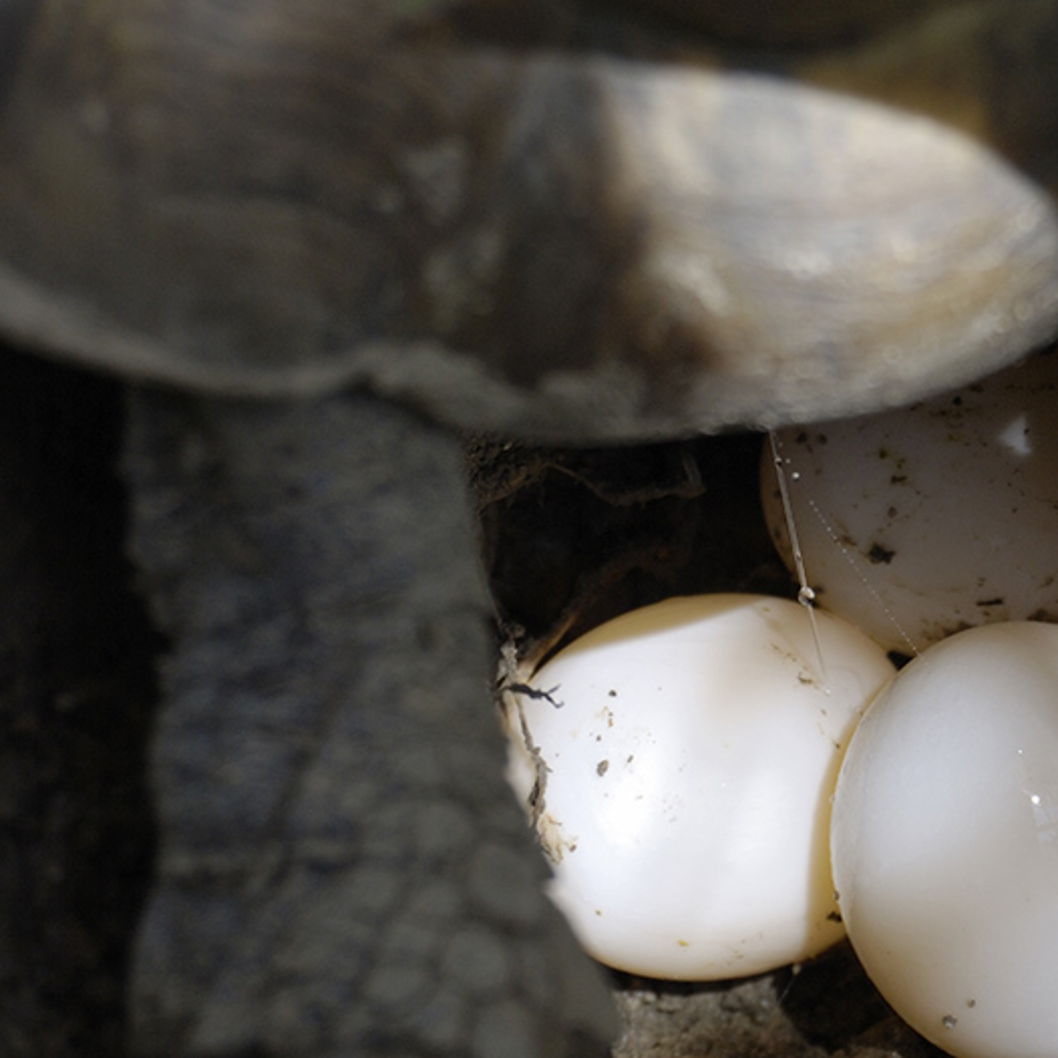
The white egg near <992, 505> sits 0.171 m from the camera.
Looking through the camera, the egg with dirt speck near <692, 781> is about 0.164 m away.
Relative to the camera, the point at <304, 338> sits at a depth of 0.116 m.
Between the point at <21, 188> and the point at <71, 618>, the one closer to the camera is the point at <21, 188>.
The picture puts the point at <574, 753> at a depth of 0.166 m.
